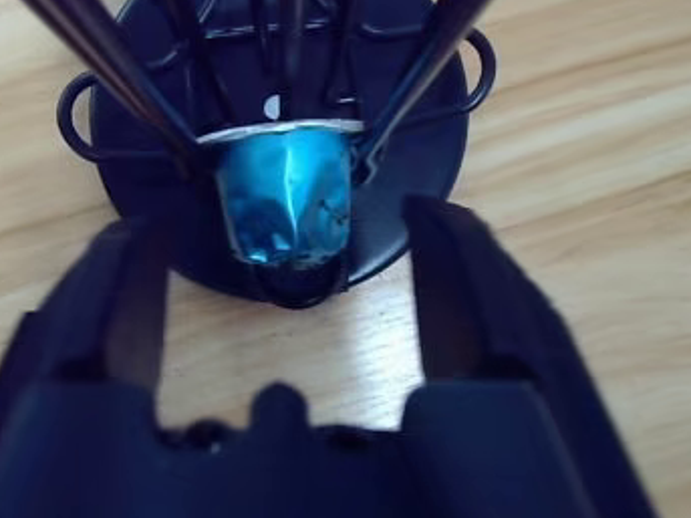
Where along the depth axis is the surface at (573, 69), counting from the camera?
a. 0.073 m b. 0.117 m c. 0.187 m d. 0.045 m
c.
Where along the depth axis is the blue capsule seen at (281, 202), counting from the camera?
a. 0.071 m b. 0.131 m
b.
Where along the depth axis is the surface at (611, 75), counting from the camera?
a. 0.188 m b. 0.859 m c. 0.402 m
a.
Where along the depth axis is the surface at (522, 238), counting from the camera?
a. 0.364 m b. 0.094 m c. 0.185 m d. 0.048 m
c.
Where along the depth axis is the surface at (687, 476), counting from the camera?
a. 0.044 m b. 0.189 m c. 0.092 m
b.
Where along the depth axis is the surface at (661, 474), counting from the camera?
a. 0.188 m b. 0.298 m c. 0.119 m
a.
